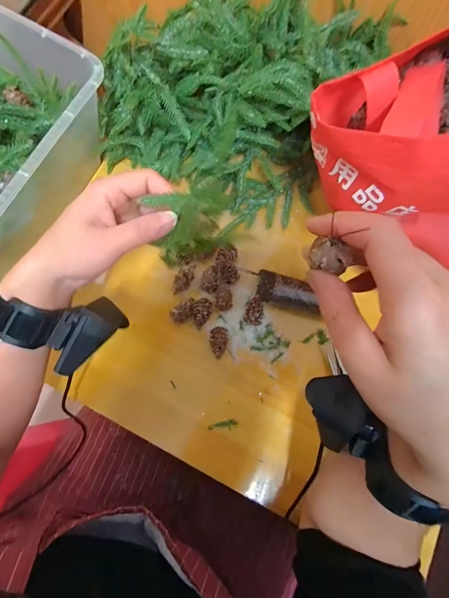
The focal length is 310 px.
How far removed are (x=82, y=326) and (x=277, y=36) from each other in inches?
18.67

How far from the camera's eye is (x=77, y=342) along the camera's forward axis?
0.883ft

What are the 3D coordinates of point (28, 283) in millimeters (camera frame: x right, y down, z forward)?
(-146, -12, 235)

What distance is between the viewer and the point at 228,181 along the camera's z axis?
1.429 ft

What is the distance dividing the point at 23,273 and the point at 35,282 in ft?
0.034

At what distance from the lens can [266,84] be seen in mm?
347

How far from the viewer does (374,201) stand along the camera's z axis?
0.844ft

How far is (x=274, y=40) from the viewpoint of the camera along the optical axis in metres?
0.445

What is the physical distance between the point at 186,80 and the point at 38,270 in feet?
1.030

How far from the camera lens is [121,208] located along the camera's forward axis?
0.238 meters

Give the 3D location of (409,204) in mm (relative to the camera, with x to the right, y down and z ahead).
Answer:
(149, -76, 254)

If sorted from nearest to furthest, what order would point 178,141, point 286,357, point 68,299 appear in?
1. point 68,299
2. point 286,357
3. point 178,141

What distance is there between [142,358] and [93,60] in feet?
1.074

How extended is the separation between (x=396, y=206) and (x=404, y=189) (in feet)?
0.067

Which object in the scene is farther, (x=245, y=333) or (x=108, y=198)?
(x=245, y=333)

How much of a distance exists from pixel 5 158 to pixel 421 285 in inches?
15.51

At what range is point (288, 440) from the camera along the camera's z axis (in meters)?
0.353

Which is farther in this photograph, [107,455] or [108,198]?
[107,455]

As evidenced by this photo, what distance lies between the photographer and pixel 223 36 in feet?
1.300

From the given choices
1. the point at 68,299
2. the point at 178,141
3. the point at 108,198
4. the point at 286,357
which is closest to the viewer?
the point at 108,198

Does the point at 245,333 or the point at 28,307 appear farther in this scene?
the point at 245,333

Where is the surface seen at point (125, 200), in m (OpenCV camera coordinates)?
(-0.074, -0.074, 0.235)

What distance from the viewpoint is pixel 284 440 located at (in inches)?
13.98
